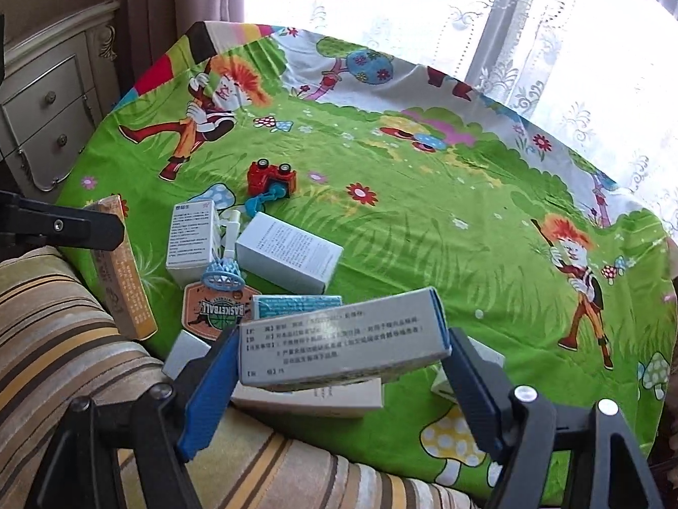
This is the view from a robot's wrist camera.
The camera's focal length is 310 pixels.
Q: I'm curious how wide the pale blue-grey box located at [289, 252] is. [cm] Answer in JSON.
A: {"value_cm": 5.2}
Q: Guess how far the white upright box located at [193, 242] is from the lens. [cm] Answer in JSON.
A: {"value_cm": 23.5}
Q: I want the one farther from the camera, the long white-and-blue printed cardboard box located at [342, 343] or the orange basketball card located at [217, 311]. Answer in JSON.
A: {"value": "orange basketball card"}
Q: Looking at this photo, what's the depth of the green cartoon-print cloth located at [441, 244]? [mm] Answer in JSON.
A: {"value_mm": 337}
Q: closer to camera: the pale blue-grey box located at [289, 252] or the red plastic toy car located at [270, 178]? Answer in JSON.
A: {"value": "pale blue-grey box"}
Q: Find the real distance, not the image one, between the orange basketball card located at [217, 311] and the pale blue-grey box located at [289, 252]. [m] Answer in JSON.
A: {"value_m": 0.076}
